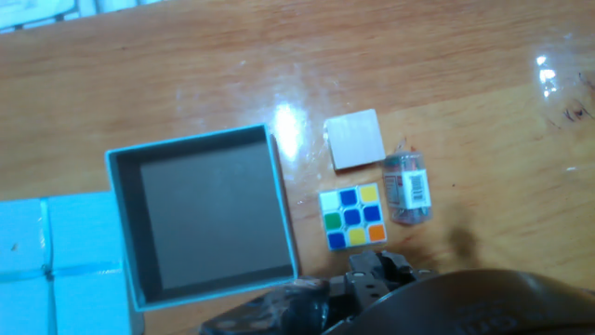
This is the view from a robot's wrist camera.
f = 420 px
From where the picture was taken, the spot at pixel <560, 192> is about 44 centimetres away.
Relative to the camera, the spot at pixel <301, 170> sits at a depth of 45 centimetres.
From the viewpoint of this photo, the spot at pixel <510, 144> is 45 centimetres away.
